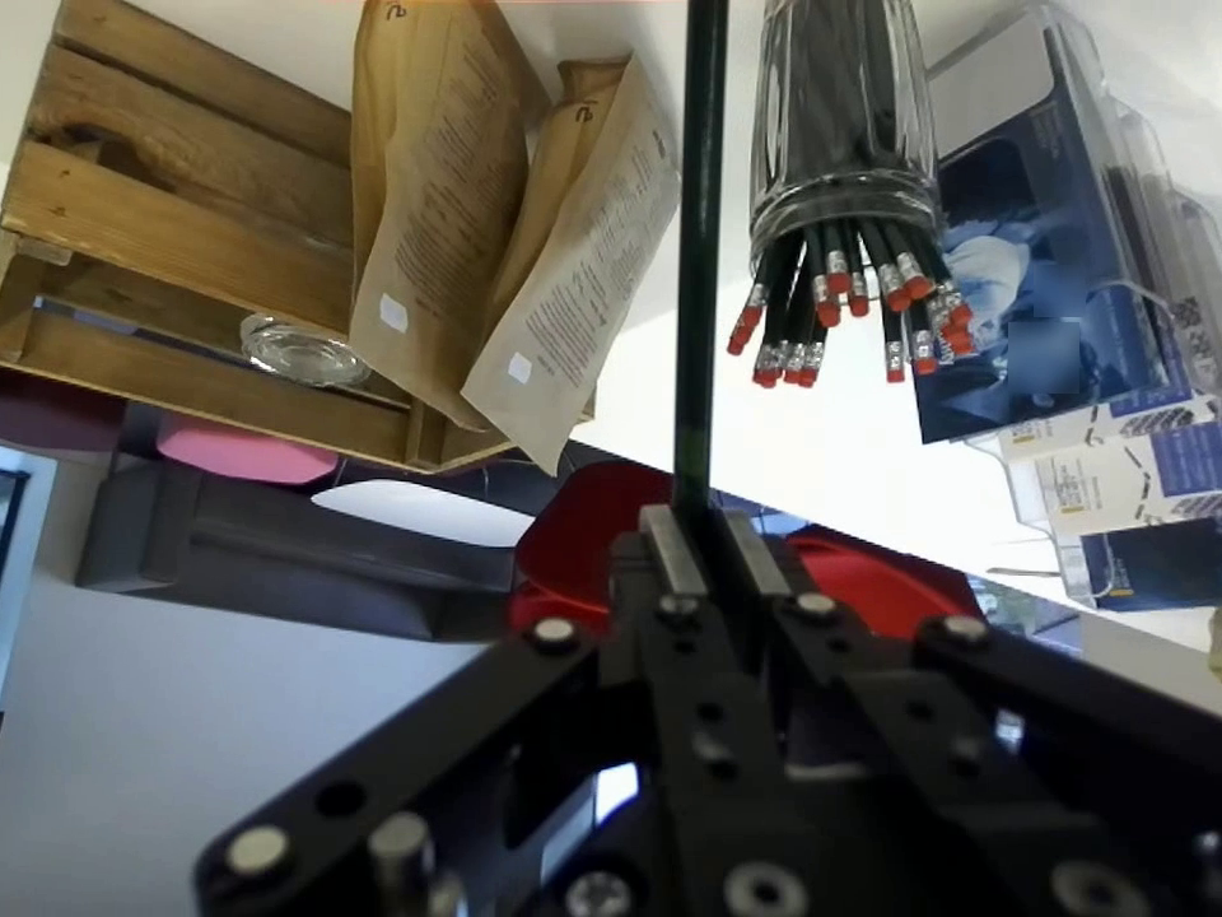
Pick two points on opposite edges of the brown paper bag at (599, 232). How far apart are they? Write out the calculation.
Physical span ≈ 20.2 cm
Edges: (506, 434), (658, 105)
Apparent span = √((658 - 506)² + (434 - 105)²) = 362 px
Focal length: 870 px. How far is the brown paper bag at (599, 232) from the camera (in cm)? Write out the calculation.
Depth = focal length × physical span / apparent span = 870 × 20.2 / 362 = 48.5 cm
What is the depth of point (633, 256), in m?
0.513
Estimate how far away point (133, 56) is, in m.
0.448
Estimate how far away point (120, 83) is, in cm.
44.1
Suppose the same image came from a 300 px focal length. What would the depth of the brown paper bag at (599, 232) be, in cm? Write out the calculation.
Depth = focal length × physical span / apparent span = 300 × 20.2 / 362 = 16.7 cm
